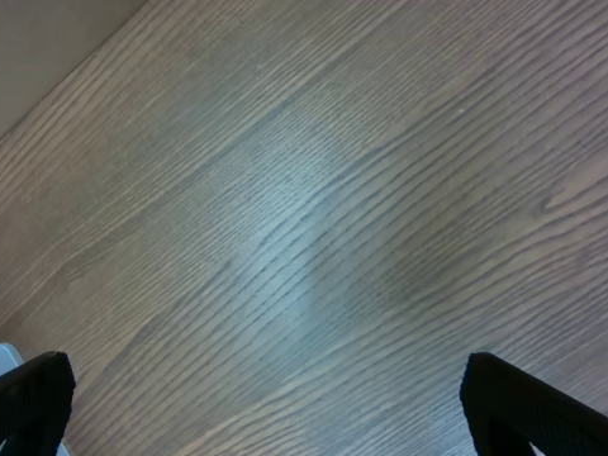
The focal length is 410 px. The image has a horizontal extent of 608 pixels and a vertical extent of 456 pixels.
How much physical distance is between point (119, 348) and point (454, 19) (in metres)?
0.434

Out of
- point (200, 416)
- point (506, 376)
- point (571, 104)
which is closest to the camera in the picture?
point (506, 376)

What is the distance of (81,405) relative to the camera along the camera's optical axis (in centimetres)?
40.1

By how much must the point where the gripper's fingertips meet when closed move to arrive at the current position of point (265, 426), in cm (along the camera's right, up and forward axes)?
(-2.7, -15.1, 28.8)

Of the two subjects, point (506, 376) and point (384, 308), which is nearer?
point (506, 376)

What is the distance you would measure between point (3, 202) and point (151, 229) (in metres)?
0.176

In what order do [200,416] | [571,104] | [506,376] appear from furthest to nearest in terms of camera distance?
[200,416], [571,104], [506,376]

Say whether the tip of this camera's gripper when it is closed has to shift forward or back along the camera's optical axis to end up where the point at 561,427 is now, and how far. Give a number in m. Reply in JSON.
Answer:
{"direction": "back", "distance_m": 0.025}

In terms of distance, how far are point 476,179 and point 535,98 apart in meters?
0.079

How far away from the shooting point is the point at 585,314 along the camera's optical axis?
0.354 metres

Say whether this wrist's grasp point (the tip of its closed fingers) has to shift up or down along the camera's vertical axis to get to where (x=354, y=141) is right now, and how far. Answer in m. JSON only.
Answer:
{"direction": "up", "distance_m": 0.112}

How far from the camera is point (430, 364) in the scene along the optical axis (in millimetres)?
367

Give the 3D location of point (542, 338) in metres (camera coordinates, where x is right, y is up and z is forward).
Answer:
(0.194, -0.091, 0.358)

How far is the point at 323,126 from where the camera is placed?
0.374m

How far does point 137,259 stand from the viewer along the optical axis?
0.394 m

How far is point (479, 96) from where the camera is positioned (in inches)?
14.18

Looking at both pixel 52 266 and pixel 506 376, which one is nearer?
pixel 506 376

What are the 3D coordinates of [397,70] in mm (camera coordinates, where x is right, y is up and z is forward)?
(80, 138, 367)

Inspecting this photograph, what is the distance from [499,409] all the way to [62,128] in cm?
44.9

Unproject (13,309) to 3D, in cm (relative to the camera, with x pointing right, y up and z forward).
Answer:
(-31.2, -8.8, 40.8)

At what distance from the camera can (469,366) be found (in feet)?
0.322

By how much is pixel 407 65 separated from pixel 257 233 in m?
0.198

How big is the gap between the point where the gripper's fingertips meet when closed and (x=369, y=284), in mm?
285

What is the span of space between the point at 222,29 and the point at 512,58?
0.255 meters

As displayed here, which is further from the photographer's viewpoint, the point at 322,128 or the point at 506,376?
the point at 322,128

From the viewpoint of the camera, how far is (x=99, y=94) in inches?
15.58

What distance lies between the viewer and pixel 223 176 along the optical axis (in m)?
0.384
